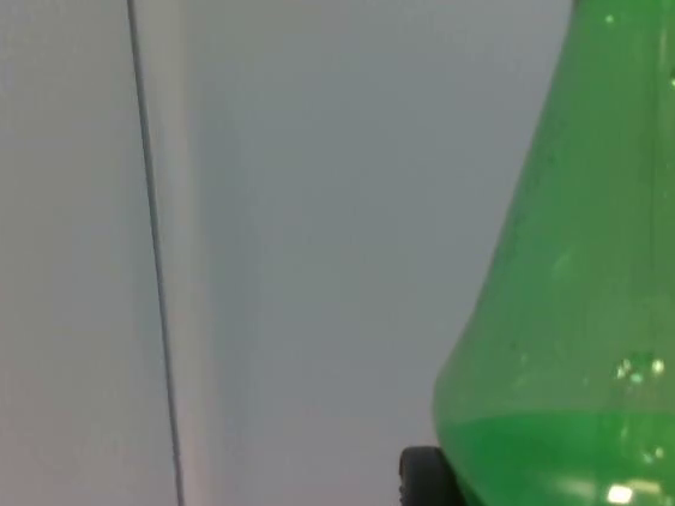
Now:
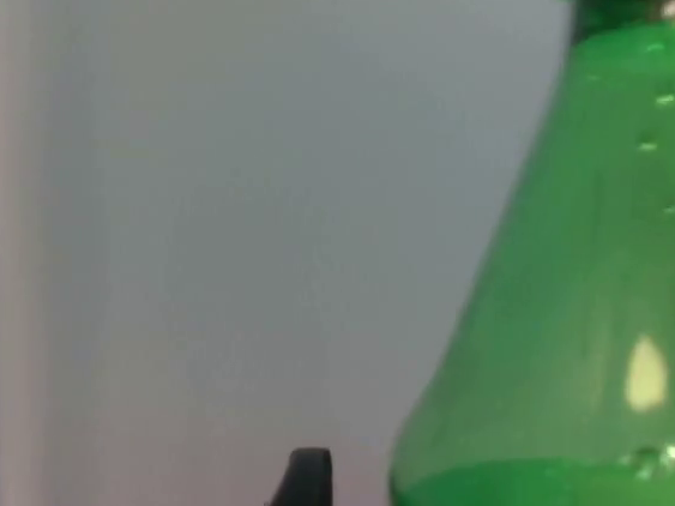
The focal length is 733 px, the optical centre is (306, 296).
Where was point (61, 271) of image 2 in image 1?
out of view
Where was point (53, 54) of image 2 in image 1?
[229, 406]
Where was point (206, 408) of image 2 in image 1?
out of view
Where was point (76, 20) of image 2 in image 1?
[242, 379]
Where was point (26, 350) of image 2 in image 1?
out of view
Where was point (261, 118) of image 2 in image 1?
[368, 389]
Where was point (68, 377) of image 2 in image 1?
out of view
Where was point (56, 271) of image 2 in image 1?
out of view
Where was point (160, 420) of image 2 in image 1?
out of view
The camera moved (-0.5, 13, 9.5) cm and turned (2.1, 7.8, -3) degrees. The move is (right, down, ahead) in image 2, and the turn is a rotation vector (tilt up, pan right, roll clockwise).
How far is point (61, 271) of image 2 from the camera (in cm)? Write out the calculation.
Same point in image 1: out of view, so can't triangulate
Depth ≈ 23.5 cm
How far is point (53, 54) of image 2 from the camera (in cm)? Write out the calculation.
Same point in image 1: (229, 406)
Lens distortion: small
With the camera's turn undone = (229, 406) rotated by (-2.1, -7.8, 3) degrees = (119, 430)
Parallax in y = 430 − 54 = 376 px
Pixels from centre = 430 − 296 = 134 px
Depth = (focal length × move down − pixels from centre × move ahead) / parallax = (733 × 13 − 134 × 9.5) / 376 = (9529 − 1273) / 376 = 8256 / 376 = 22.0 cm
